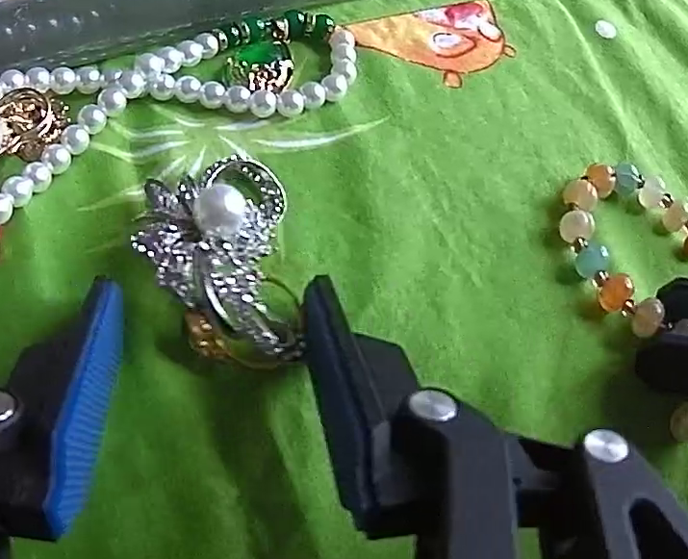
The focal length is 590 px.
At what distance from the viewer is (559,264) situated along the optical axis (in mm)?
153

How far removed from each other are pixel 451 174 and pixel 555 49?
0.08 metres

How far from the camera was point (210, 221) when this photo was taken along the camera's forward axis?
0.390 feet

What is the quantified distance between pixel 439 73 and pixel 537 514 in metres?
0.14

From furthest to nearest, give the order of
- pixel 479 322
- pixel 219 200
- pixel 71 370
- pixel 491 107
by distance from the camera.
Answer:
pixel 491 107 → pixel 479 322 → pixel 219 200 → pixel 71 370

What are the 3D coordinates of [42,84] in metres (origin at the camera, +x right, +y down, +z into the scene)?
(-0.080, -0.051, 0.137)

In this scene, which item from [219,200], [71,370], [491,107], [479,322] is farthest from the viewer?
[491,107]

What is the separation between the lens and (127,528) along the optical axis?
0.343 ft

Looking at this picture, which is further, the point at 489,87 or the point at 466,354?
the point at 489,87

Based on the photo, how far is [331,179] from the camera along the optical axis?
15.2 cm

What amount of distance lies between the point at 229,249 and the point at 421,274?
1.95 inches

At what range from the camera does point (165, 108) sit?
6.03 inches

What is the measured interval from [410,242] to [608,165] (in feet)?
0.25

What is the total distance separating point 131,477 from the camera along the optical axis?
0.359 feet

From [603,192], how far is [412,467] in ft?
0.39

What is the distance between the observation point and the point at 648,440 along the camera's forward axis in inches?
5.28

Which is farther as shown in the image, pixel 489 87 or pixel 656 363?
pixel 489 87

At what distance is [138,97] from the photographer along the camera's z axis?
15.3 cm

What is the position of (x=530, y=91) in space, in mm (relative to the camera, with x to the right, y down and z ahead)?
(64, -58, 184)

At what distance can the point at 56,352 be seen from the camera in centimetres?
9.0

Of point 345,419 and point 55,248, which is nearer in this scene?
point 345,419

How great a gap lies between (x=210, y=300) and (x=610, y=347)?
0.10 metres

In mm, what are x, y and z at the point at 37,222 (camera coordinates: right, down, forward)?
(-74, -12, 129)
